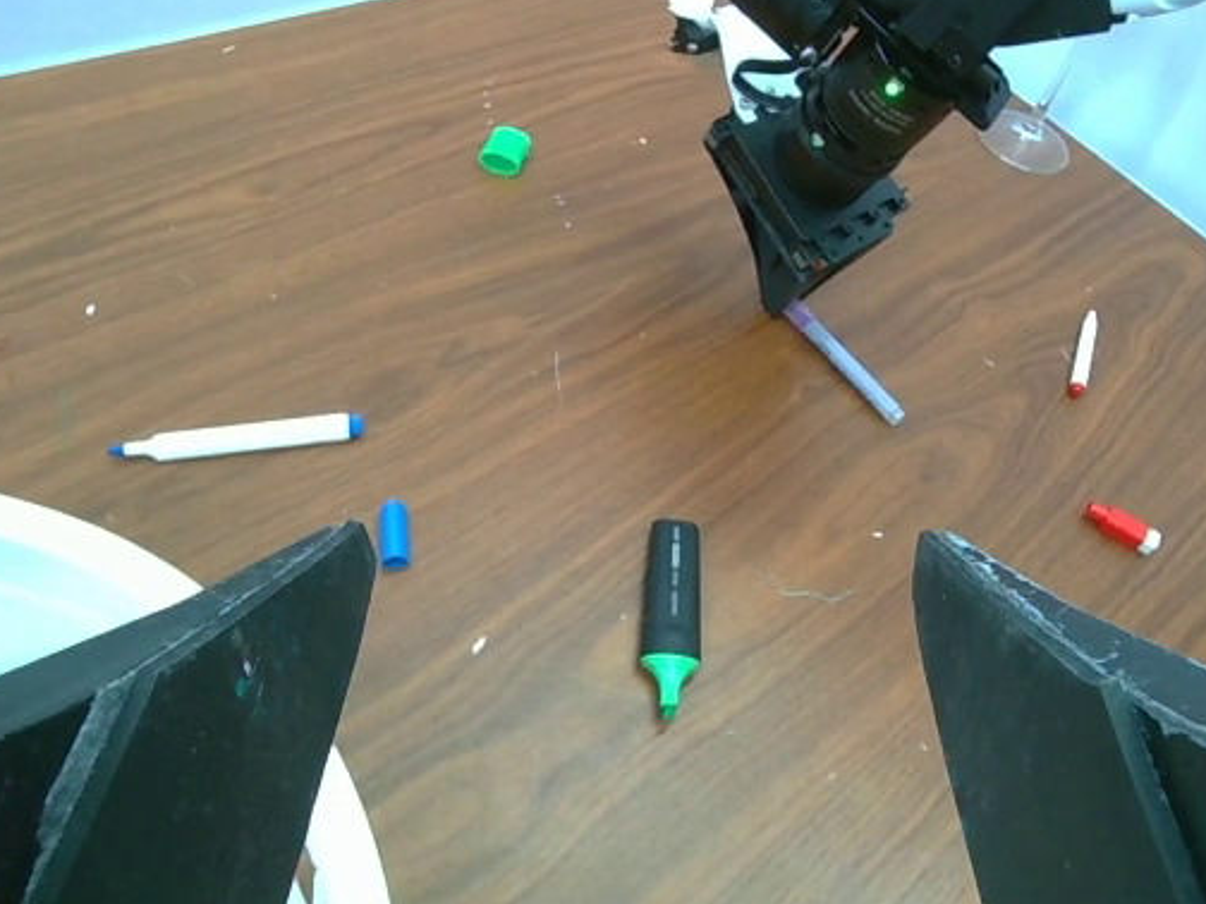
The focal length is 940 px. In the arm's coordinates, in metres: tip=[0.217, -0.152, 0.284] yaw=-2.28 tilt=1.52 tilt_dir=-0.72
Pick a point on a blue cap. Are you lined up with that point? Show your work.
Blue cap: pixel (396, 515)
Where the gripper would land if lowered straight down: (531, 901)
Error right in the picture ≈ -0.079 m
Error up in the picture ≈ 0.158 m
Picture right, in the arm's axes = (cos(yaw), sin(yaw)) = (cos(-2.28), sin(-2.28)) = (-0.651, -0.759)
Picture up, in the arm's axes = (-sin(yaw), cos(yaw)) = (0.759, -0.651)
Move = error right × picture right + error up × picture up = -0.079 × (-0.651, -0.759) + 0.158 × (0.759, -0.651) = (0.171, -0.043) m
Goal = tip + move = (0.217, -0.152) + (0.171, -0.043) = (0.388, -0.195) m
Distance to move = √(0.171² + (-0.043)²) = 0.176 m
Lined up (within 0.02 m)? 0.176 ≥ 0.02, so no
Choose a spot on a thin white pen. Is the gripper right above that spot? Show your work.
Thin white pen: pixel (800, 316)
Where the gripper would land if lowered straight down: (531, 901)
Error right in the picture ≈ 0.130 m
Error up in the picture ≈ 0.321 m
Picture right, in the arm's axes = (cos(yaw), sin(yaw)) = (cos(-2.28), sin(-2.28)) = (-0.651, -0.759)
Picture up, in the arm's axes = (-sin(yaw), cos(yaw)) = (0.759, -0.651)
Move = error right × picture right + error up × picture up = 0.130 × (-0.651, -0.759) + 0.321 × (0.759, -0.651) = (0.159, -0.308) m
Goal = tip + move = (0.217, -0.152) + (0.159, -0.308) = (0.376, -0.460) m
Distance to move = √(0.159² + (-0.308)²) = 0.347 m
Lined up (within 0.02 m)? 0.347 ≥ 0.02, so no
